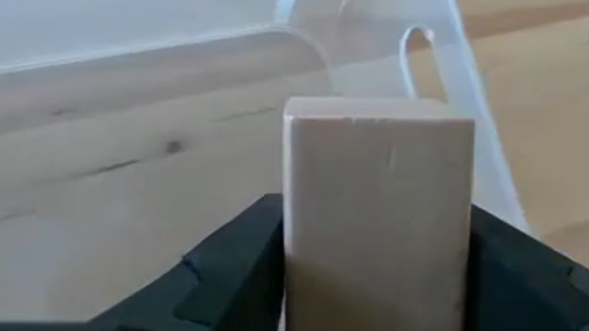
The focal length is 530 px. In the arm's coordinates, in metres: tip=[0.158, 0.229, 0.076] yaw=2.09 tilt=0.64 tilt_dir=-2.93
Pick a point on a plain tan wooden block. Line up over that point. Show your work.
Plain tan wooden block: at (378, 238)
Going straight down, the gripper lands at: (369, 222)
Gap right in the picture ≈ -0.007 m
Gap up in the picture ≈ -0.004 m
Picture right, in the arm's axes = (cos(yaw), sin(yaw)) = (cos(2.09), sin(2.09)) = (-0.496, 0.868)
Picture up, in the arm's axes = (-sin(yaw), cos(yaw)) = (-0.868, -0.496)
Move = gap right * picture right + gap up * picture up = -0.007 * (-0.496, 0.868) + (-0.004) * (-0.868, -0.496) = (0.007, -0.004) m
Goal = tip + move = (0.158, 0.229) + (0.007, -0.004) = (0.165, 0.225) m
Distance to move = sqrt(0.007^2 + (-0.004)^2) = 0.008 m
Lined up already (within 0.02 m)? 0.008 < 0.02, so yes
